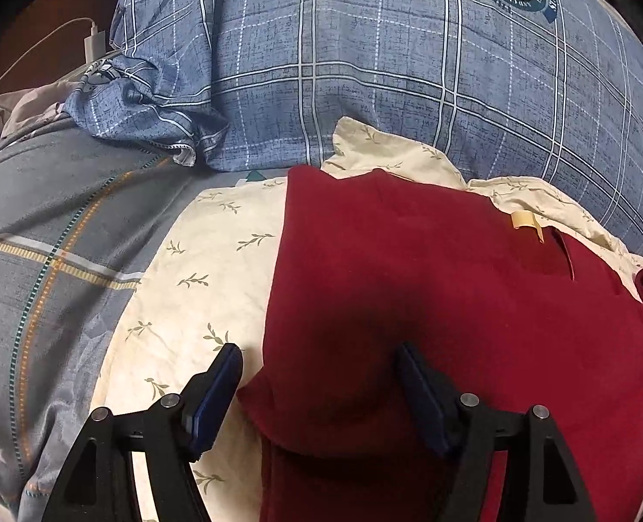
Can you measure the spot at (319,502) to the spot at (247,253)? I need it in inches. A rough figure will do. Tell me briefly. Measured in 3D, the distance from the spot at (319,502) to the spot at (247,253) is 6 in.
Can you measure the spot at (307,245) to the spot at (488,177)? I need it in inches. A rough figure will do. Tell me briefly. Measured in 3D, the distance from the spot at (307,245) to the spot at (488,177) is 10 in.
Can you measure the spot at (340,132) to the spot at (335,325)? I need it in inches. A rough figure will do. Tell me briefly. Measured in 3D, the distance from the spot at (340,132) to the spot at (335,325) is 8 in.
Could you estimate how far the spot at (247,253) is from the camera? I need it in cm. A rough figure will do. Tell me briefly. The camera sees the spot at (247,253) at a depth of 17 cm.
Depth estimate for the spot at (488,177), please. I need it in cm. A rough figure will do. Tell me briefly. The distance between the lens and the spot at (488,177) is 25 cm.
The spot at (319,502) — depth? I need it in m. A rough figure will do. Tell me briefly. Seen from the camera, the spot at (319,502) lies at a depth of 0.07 m.
